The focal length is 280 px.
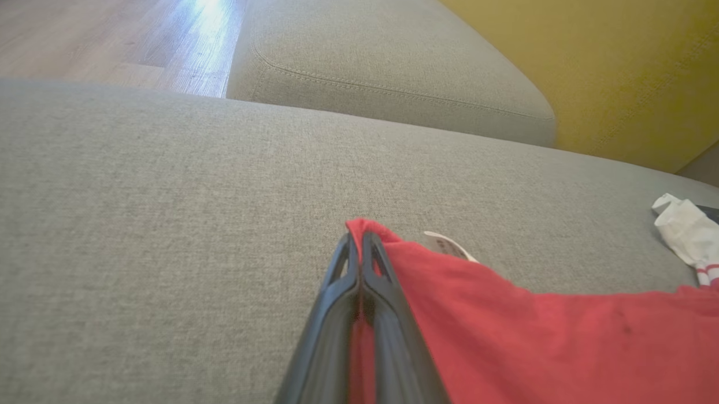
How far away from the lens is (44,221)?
11.2 centimetres

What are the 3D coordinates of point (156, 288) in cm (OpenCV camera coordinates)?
(-7.7, 3.3, 10.3)

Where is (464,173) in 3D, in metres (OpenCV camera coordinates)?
(0.078, -0.021, 0.211)

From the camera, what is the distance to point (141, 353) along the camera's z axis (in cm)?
8.7

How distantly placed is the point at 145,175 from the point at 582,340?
0.223 metres

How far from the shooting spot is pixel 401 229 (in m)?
0.151

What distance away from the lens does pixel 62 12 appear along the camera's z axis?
988 millimetres

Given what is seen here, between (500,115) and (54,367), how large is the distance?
53.1 centimetres

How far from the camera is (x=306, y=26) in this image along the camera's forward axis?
416 mm

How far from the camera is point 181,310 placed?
0.326 ft

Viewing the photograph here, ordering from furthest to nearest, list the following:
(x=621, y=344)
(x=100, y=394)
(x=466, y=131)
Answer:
(x=466, y=131)
(x=621, y=344)
(x=100, y=394)

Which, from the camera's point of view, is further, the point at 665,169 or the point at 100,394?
the point at 665,169

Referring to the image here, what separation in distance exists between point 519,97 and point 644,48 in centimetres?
19.7

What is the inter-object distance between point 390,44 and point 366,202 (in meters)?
0.371

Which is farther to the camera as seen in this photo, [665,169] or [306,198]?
[665,169]

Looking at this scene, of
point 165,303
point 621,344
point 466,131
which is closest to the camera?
point 165,303

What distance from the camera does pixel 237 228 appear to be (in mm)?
130

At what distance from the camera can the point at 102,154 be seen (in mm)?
146

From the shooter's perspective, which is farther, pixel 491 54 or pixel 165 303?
pixel 491 54

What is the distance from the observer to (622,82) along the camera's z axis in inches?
18.18

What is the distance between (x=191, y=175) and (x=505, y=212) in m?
0.189

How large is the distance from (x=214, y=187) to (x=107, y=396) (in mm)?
94

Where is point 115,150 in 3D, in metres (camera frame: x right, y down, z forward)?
(-0.132, -0.028, 0.150)
